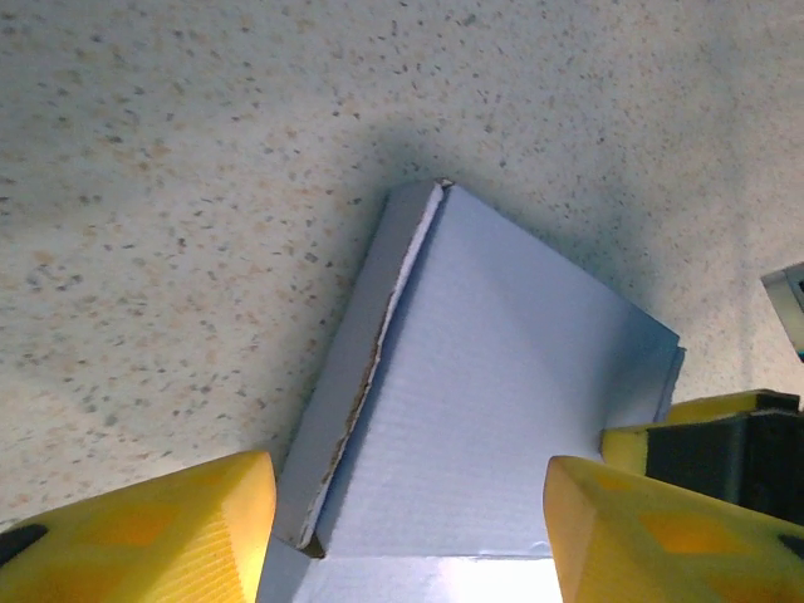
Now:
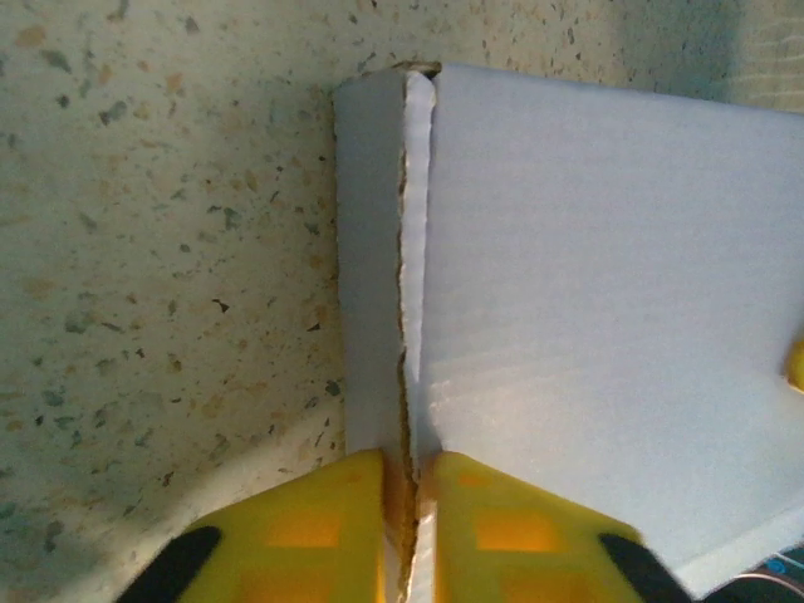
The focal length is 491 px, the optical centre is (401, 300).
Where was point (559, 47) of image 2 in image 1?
[298, 273]
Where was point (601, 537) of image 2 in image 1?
on the gripper
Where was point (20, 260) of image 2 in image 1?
out of view
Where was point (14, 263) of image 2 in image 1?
out of view
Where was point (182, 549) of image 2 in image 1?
on the gripper
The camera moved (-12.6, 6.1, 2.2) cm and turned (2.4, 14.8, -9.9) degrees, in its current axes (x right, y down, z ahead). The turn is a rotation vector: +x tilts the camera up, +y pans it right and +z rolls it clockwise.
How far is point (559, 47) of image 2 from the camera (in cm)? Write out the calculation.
Same point in image 1: (298, 273)
Lens distortion: small
Corrected for the turn = (298, 273) rotated by (-2.4, -14.8, 9.9) degrees = (161, 262)
Shift in x = 161 - 559 = -398 px
Pixels from centre = 161 - 401 = -240 px
Depth = (focal length * move right - pixels from centre * move ahead) / shift = (491 * (-12.6) - (-240) * 2.2) / (-398) = (-6186.6 - (-528)) / (-398) = -5658.6 / (-398) = 14.2 cm
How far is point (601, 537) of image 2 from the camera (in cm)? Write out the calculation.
Same point in image 1: it moves with the camera, so can't triangulate
Depth by eye ~ 6.2 cm
